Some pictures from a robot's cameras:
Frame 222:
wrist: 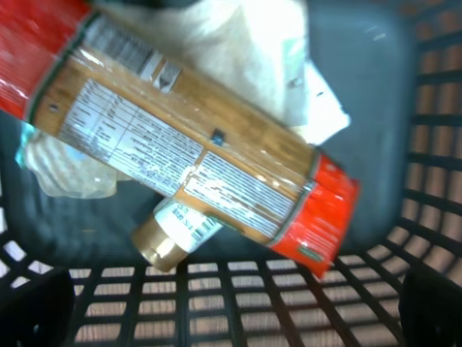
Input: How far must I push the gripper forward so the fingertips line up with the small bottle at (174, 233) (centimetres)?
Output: 12.5 centimetres
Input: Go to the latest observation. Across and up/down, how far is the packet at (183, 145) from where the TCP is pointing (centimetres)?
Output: left 2.9 centimetres / up 0.2 centimetres
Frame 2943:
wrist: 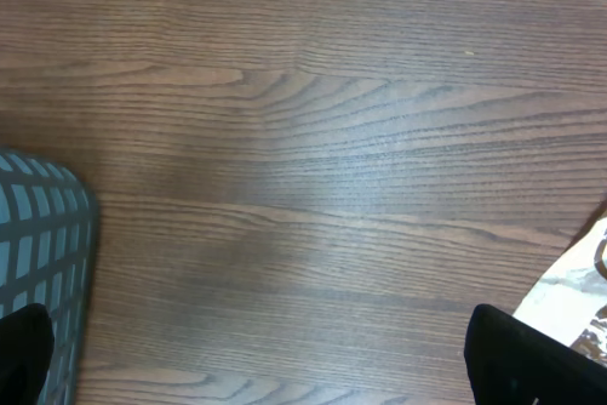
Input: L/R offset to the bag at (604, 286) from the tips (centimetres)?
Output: right 30.8 centimetres
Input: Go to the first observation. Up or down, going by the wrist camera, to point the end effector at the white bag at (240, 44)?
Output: up
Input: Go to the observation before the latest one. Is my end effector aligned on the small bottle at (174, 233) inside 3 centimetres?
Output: nope
